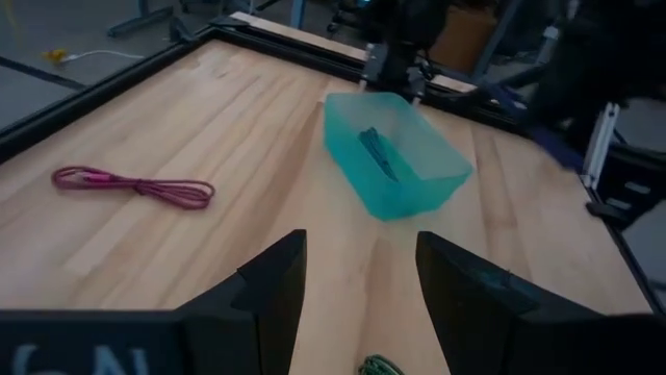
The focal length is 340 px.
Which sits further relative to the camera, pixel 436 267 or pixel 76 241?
pixel 76 241

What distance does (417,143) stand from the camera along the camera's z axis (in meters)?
0.48

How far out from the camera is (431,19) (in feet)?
1.79

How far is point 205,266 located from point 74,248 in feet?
0.37

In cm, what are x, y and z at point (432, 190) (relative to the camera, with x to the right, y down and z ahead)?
(11.3, 0.0, 39.2)

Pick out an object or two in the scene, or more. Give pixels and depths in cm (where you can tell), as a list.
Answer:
- teal tray [437, 181]: 38.2 cm
- teal cable [375, 151]

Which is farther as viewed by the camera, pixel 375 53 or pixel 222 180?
pixel 375 53

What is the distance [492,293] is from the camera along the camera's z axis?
66mm

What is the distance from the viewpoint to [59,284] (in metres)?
0.27

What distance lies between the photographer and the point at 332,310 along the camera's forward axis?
30.4cm

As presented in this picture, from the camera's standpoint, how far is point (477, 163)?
1.796 feet

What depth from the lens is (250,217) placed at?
1.180 ft

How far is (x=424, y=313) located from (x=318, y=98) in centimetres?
39.6

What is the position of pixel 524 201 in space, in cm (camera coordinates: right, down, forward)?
(28.2, 1.7, 49.9)

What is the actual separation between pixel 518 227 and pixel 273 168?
335 mm

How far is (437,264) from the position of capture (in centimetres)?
8.8

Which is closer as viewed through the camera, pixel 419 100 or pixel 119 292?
pixel 119 292

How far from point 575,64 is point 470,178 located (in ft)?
0.95
